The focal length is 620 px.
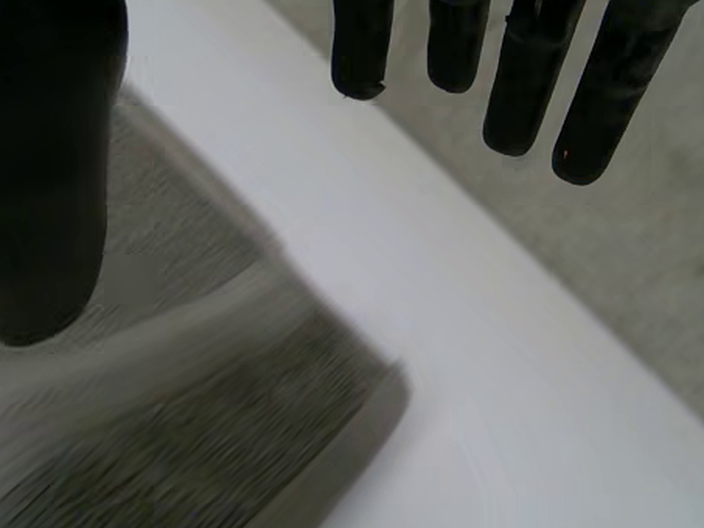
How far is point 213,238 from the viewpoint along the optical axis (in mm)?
368

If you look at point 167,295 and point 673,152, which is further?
point 673,152

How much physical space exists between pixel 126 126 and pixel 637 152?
0.455 metres

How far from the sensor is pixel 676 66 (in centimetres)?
55.0

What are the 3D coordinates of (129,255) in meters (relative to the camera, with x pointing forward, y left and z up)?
(0.323, 0.118, 0.004)

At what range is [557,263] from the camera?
63.6 centimetres

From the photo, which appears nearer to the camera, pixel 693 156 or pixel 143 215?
pixel 143 215

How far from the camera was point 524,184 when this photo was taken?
0.638 meters

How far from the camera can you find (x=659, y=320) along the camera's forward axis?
59.7cm

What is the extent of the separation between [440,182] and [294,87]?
18.0 centimetres

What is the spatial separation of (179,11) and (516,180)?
0.371 meters

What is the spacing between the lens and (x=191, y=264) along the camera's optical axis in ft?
1.127

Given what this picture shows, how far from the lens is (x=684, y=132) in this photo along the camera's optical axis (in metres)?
0.557

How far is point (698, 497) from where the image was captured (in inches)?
18.69

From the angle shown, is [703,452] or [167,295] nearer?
[167,295]

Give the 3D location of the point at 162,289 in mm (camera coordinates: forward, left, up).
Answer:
(319, 99, -13)

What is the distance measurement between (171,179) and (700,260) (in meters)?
0.478

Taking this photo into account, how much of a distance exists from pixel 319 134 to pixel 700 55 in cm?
34.3

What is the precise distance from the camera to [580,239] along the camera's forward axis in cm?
62.0

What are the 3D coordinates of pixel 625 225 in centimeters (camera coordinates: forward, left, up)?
(59.7, -26.6, 3.7)

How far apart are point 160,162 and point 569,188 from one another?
1.340ft
